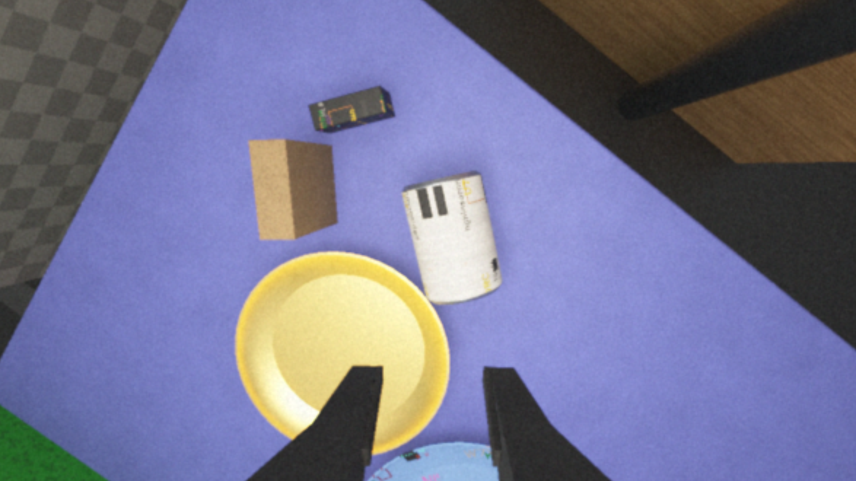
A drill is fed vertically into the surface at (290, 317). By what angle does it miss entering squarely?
0°.

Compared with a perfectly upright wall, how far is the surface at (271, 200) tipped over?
90°.

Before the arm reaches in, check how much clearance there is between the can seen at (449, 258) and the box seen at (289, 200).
7.6 centimetres.

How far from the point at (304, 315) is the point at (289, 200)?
16.9 centimetres.

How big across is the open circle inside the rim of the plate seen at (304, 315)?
22.2 centimetres.

